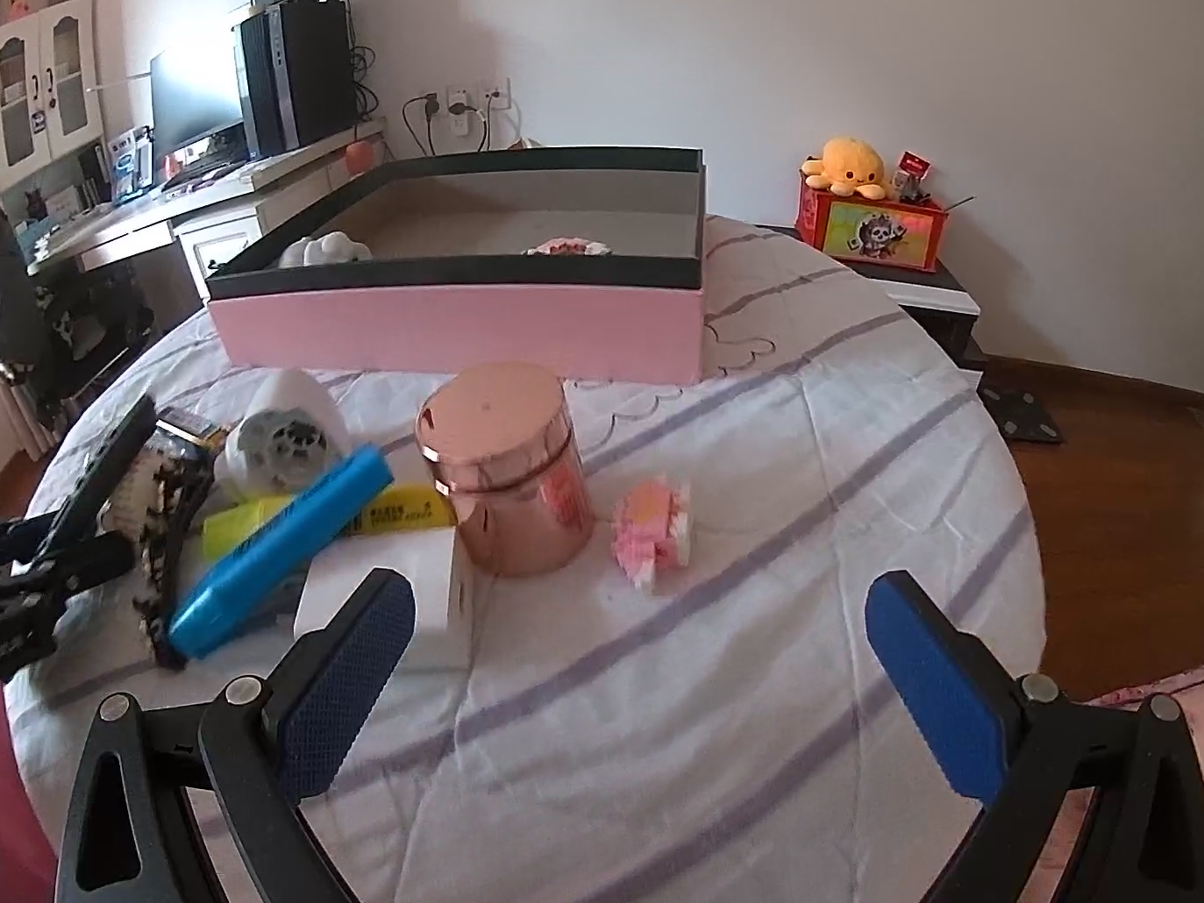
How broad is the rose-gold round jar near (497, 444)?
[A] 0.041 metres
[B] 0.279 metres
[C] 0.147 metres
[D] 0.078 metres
[A]
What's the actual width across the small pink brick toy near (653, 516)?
0.023 metres
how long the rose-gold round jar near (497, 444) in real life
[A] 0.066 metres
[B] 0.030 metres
[A]
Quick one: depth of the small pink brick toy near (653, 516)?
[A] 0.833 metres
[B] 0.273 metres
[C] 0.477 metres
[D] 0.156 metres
[D]
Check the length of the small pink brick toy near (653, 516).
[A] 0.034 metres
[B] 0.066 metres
[A]
